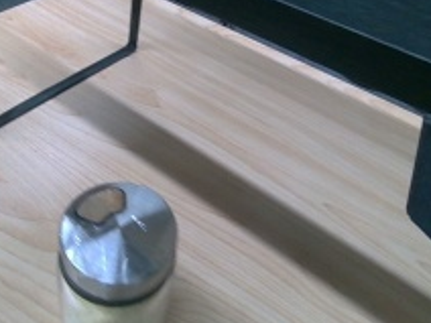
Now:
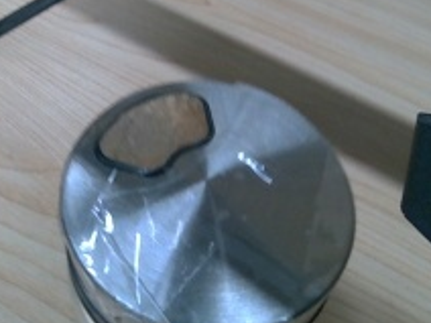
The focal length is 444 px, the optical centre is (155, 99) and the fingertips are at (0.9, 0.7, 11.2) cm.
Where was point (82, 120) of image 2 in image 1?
[63, 186]
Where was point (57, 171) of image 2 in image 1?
[47, 220]
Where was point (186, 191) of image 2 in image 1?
[110, 231]
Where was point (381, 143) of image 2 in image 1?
[257, 212]
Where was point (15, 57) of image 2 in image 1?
[20, 138]
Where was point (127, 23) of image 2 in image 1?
[99, 117]
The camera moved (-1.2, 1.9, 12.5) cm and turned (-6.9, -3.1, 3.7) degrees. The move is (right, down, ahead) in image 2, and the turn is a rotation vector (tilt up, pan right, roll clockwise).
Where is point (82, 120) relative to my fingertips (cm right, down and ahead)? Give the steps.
In image 1: (63, 186)
Lens distortion: small
With the camera's turn undone = (63, 186) rotated by (6.9, 3.1, -3.7) degrees = (93, 136)
Parallax in y = 136 - 120 = 16 px
Pixels from centre = 136 - 99 = 37 px
Depth = (focal length · move down - pixels from centre · move ahead) / parallax = (444 · 1.9 - 37 · 12.5) / 16 = (843.6 - 462.5) / 16 = 381.1 / 16 = 23.8 cm
Right of the camera = (x - centre x) · depth / focal length = (82 - 155) · 23.8 / 444 = -3.9 cm
Down from the camera = (y - centre y) · depth / focal length = (120 - 99) · 23.8 / 444 = 1.1 cm
Offset = (right, down, depth) - fingertips = (-3.9, 1.1, 23.8) - (0.9, 0.7, 11.2) = (-4.8, 0.4, 12.6) cm
Would the fingertips close on that exact spot? no
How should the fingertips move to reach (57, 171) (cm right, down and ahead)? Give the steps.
In image 1: (47, 220)
Lens distortion: small, but the parallax is too slight for a reliable depth
Depth ≈ 20.7 cm
Right of the camera = (x - centre x) · depth / focal length = (57 - 155) · 20.7 / 444 = -4.6 cm
Down from the camera = (y - centre y) · depth / focal length = (171 - 99) · 20.7 / 444 = 3.4 cm
Offset = (right, down, depth) - fingertips = (-4.6, 3.4, 20.7) - (0.9, 0.7, 11.2) = (-5.5, 2.7, 9.5) cm
Would the fingertips close on that exact spot? no
